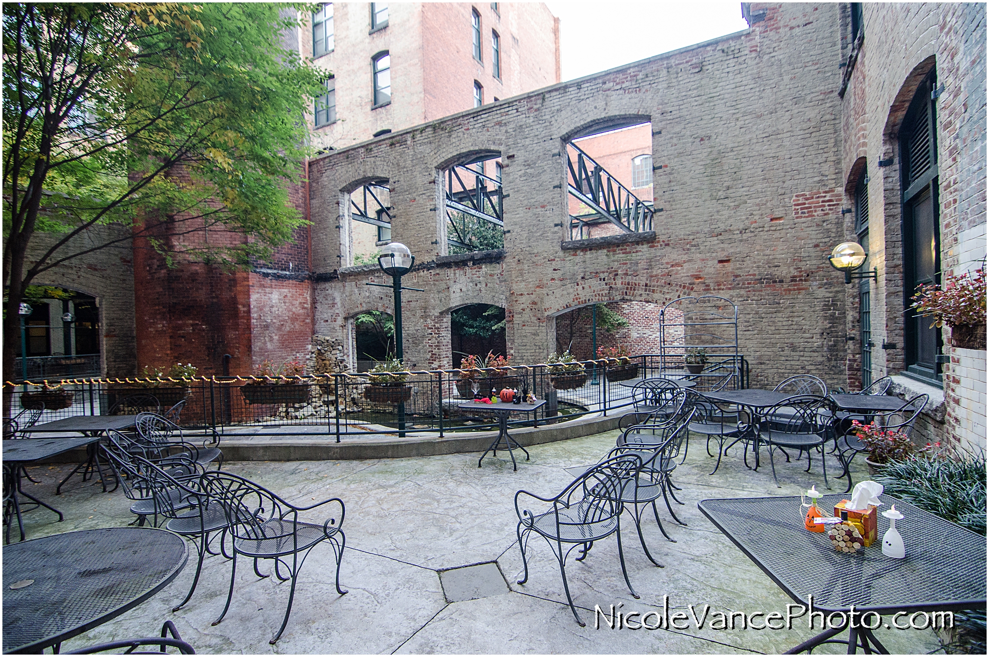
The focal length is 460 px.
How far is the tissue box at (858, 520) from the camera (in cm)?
198.8
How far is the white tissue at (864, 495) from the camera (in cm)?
205.3
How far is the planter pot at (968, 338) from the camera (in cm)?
328.3
